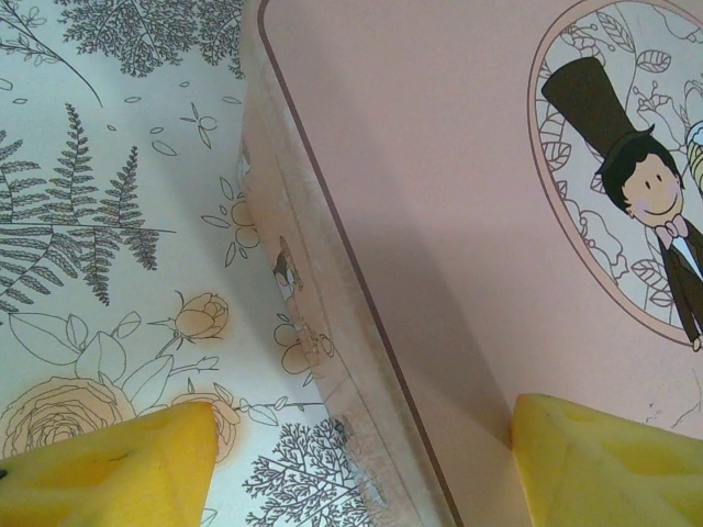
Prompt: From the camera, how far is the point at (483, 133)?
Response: Approximately 0.11 m.

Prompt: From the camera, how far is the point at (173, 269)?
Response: Approximately 0.16 m.

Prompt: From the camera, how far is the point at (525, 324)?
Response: Approximately 0.10 m.

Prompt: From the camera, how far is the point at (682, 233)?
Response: Approximately 0.12 m.

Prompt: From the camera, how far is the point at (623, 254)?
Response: Approximately 0.12 m.

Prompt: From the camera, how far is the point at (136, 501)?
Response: Approximately 0.06 m.

